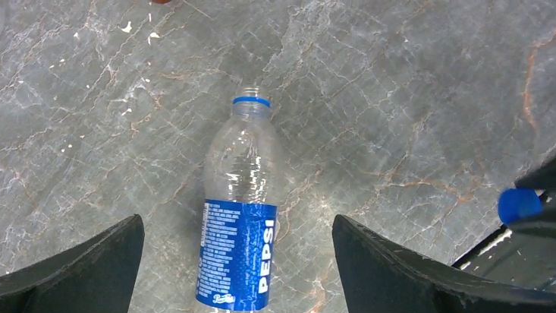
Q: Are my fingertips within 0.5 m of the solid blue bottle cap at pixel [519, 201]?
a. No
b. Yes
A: b
